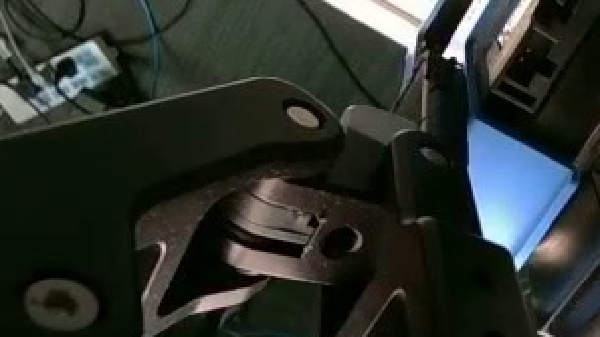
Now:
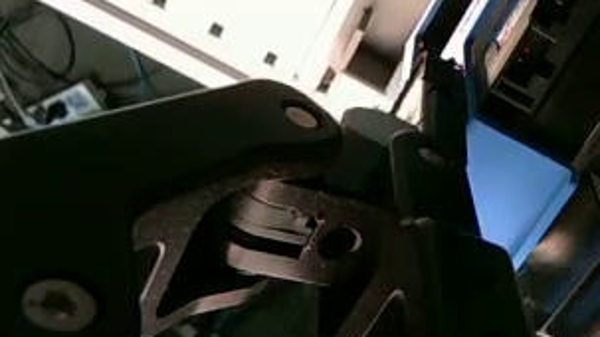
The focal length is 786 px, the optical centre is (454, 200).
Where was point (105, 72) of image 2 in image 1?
[117, 29]
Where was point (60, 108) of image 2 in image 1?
[69, 66]
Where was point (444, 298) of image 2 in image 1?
on the gripper
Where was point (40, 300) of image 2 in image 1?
on the gripper
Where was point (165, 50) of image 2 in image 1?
out of view
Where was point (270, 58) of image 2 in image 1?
out of view
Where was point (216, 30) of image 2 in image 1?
out of view
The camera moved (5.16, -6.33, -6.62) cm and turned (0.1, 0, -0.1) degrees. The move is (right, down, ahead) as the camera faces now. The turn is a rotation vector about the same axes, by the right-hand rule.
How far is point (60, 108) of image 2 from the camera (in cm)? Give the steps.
Same point in image 1: (69, 66)
Lens distortion: small
Without the rotation = (69, 66) rotated by (-0.1, 0, 0.1) degrees = (69, 67)
Parallax in y = 67 - 108 = -41 px
Pixels from centre = 67 - 200 = -133 px
Depth = (focal length × move down - pixels from centre × move ahead) / parallax = (786 × (-6.33) - (-133) × (-6.62)) / (-41) = (-4975.38 - 880.46) / (-41) = -5855.84 / (-41) = 142.8 cm
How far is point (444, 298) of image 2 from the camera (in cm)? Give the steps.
Same point in image 1: it moves with the camera, so can't triangulate
Depth ≈ 8.6 cm
